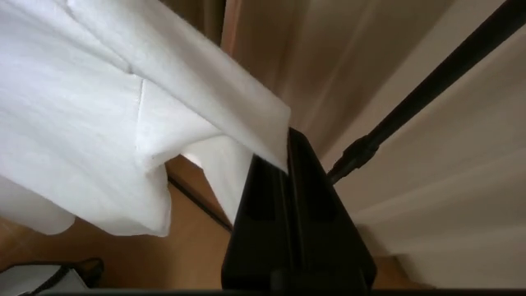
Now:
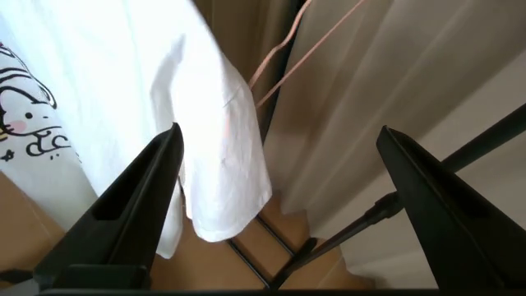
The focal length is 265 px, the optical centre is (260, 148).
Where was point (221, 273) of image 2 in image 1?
[203, 243]
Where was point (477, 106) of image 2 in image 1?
[454, 22]
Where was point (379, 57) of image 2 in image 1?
out of view
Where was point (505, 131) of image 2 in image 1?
[497, 30]
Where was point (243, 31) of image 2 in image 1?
out of view
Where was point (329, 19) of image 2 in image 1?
out of view
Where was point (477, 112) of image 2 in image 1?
[455, 30]
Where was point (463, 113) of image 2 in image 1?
[438, 35]
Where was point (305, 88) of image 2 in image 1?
[261, 32]
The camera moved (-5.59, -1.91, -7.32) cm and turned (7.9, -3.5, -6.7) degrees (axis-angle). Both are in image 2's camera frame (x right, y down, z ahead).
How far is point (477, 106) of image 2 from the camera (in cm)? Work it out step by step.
Match in image 1: (454, 22)
Lens distortion: small
Corrected for the turn = (454, 22) rotated by (-7.9, 3.5, 6.7) degrees = (481, 83)
Disparity in y = 83 - 106 = -23 px
Pixels from centre = 83 - 148 = -65 px
Depth = (focal length * move down - pixels from centre * move ahead) / disparity = (265 * (-1.91) - (-65) * (-7.32)) / (-23) = (-506.15 - 475.8) / (-23) = -981.95 / (-23) = 42.7 cm
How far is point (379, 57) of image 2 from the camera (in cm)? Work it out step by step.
Match in image 1: out of view, so can't triangulate
Depth ~ 52.2 cm
